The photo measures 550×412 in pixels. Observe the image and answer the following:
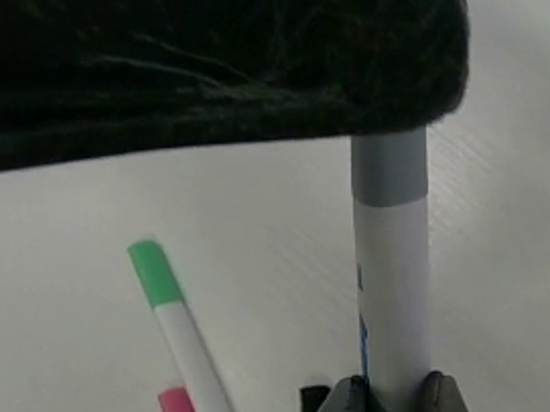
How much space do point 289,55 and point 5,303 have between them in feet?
1.078

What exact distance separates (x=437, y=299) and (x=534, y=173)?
5.8 centimetres

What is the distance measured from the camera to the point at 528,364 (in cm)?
26.7

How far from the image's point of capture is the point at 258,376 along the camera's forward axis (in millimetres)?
314

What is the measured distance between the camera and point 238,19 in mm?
75

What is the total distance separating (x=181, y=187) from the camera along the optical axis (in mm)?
350

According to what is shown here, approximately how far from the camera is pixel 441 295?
0.944 ft

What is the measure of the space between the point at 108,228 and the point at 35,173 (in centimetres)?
4.9

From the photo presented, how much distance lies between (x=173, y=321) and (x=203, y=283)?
0.77 inches

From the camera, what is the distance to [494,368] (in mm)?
273

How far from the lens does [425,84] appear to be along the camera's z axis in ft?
0.256

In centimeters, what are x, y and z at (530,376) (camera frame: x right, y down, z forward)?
(8.8, 5.9, 26.6)

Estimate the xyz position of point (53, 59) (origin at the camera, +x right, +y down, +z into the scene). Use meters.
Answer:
(-0.019, -0.013, 0.077)

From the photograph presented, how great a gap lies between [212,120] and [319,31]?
0.043ft

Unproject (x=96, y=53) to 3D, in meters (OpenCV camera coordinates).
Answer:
(-0.015, -0.013, 0.076)

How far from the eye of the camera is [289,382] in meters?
0.307

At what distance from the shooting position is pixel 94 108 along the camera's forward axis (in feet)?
0.256

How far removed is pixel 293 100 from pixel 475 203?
0.224 metres
